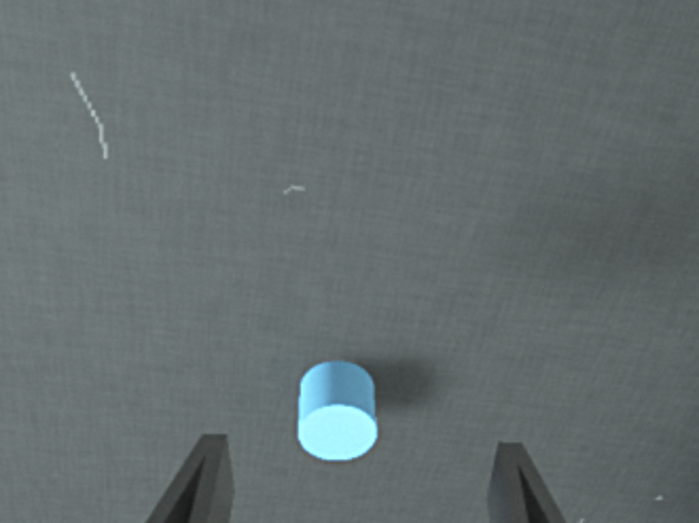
Let me know the depth of the cap at pixel 337,411. Tell me briefly. Somewhere near 199 millimetres.
What's the camera's distance to the spot at 318,305? Tell me briefly. I'd say 203 millimetres.
Which has the lower depth value, the spot at 530,151 or the spot at 621,466? Tell me briefly. The spot at 530,151 is closest.
Tell me the distance between the camera and the spot at 242,123. Tell me briefly. It's about 175 millimetres away.
